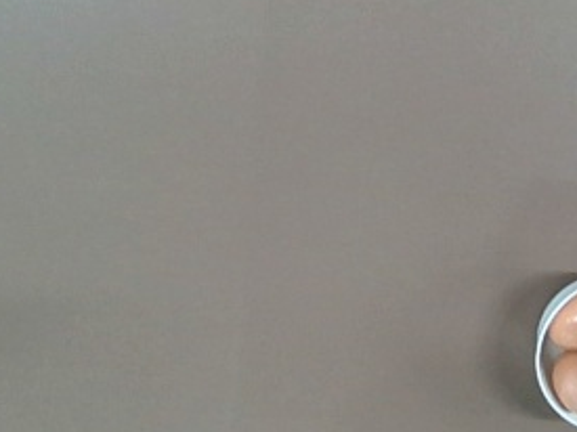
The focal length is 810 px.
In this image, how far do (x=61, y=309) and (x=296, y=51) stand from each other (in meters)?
0.26

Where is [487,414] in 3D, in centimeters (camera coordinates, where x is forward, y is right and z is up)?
(61.4, 15.4, -15.3)

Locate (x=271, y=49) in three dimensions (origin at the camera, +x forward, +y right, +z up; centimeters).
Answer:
(57.2, -1.1, 11.7)

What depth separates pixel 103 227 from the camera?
0.61 metres

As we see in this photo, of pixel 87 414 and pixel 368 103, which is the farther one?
pixel 87 414

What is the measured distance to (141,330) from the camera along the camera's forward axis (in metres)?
0.62

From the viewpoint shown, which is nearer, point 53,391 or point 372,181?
point 372,181

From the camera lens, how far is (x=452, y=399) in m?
0.61

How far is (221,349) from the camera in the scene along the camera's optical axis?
2.031ft

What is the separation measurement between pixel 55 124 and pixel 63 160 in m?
0.03

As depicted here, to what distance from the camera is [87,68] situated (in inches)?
23.00

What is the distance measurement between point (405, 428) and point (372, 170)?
202 mm

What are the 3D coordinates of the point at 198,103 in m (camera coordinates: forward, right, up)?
(0.583, -0.062, 0.079)

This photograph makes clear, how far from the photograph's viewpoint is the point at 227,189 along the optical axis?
594 millimetres

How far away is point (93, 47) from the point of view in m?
0.58

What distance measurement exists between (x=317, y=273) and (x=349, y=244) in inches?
1.26

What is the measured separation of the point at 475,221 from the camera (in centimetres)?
58.5

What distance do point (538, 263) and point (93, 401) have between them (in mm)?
351

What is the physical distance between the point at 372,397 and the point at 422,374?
0.139 ft

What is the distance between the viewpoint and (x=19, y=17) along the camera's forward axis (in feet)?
1.91

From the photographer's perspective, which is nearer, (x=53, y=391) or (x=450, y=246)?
(x=450, y=246)
